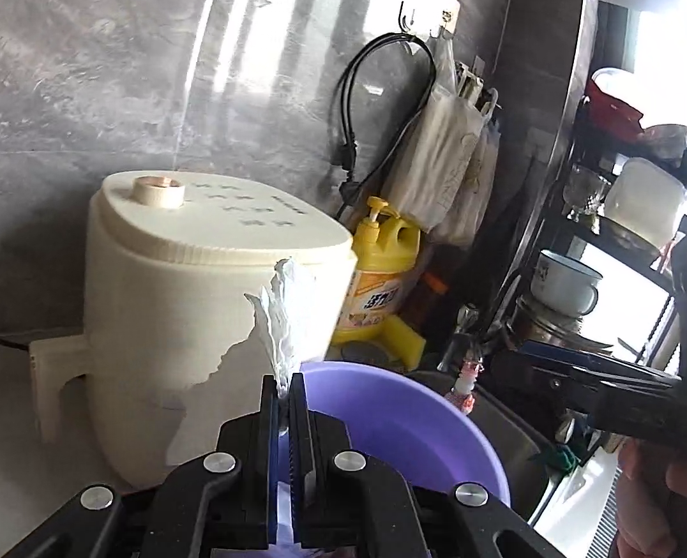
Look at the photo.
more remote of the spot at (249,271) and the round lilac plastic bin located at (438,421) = The round lilac plastic bin located at (438,421).
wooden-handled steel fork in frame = No.
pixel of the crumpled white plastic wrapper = (279,318)
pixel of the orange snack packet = Not in view.
